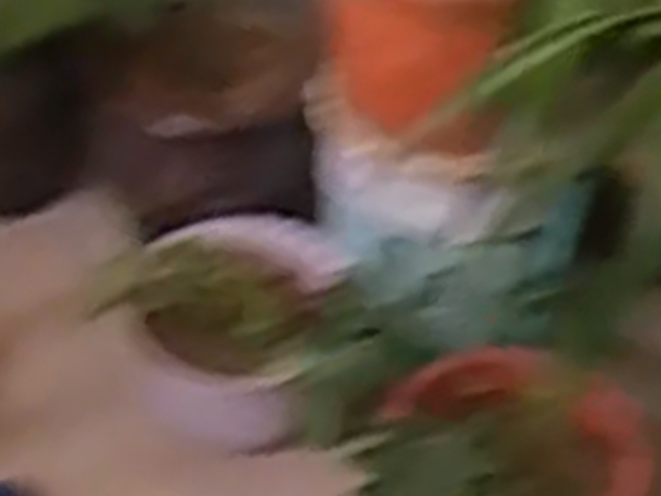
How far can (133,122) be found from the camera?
6.131 ft

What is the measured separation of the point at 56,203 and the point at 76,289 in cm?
11.8

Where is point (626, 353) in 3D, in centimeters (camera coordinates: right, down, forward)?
(29.3, 10.5, 160.8)

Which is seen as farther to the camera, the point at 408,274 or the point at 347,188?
the point at 347,188

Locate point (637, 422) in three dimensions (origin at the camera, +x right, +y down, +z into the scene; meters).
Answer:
(0.307, 0.174, 1.622)

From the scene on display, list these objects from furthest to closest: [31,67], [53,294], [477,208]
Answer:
[53,294] > [31,67] > [477,208]

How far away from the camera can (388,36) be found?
1.715 metres

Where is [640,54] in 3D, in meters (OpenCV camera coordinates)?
(0.280, -0.175, 1.478)

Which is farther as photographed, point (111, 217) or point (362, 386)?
point (111, 217)

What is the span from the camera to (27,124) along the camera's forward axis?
72.13 inches

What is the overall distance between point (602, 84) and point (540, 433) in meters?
0.364

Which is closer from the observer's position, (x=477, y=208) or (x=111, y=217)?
(x=477, y=208)

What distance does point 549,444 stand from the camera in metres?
1.635

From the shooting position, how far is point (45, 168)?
187.4 centimetres

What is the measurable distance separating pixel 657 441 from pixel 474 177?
1.364 feet

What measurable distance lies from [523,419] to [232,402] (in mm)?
304

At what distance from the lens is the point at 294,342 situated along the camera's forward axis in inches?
69.08

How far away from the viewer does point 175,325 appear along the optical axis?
170.8cm

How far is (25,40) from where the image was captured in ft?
5.746

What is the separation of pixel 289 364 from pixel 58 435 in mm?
310

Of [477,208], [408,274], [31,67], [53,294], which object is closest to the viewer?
[477,208]

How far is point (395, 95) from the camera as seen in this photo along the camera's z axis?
5.699 ft

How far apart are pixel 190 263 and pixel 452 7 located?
398 mm
